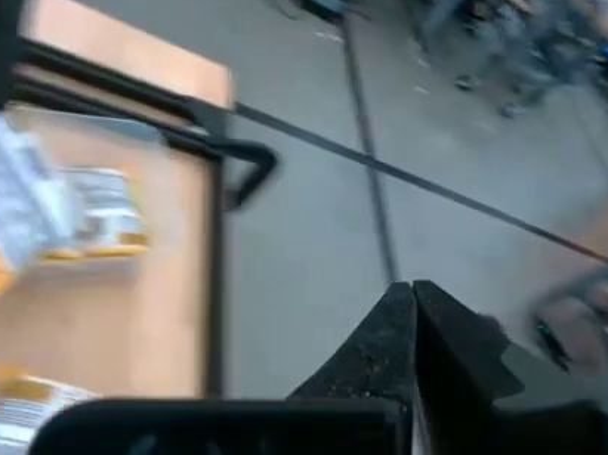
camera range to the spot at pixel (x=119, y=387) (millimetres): 435
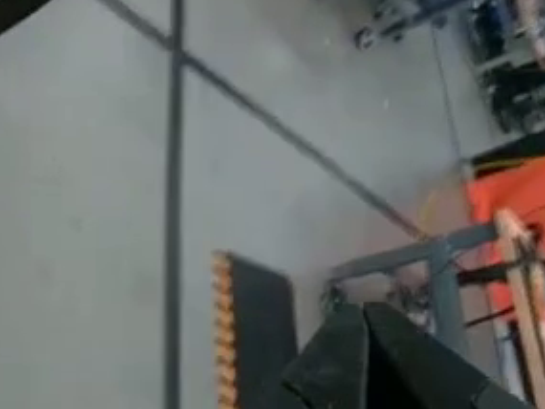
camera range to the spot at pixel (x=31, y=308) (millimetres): 1509
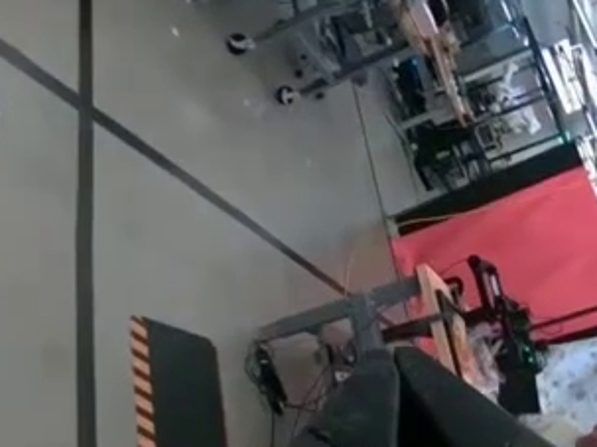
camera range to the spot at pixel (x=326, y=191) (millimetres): 4381
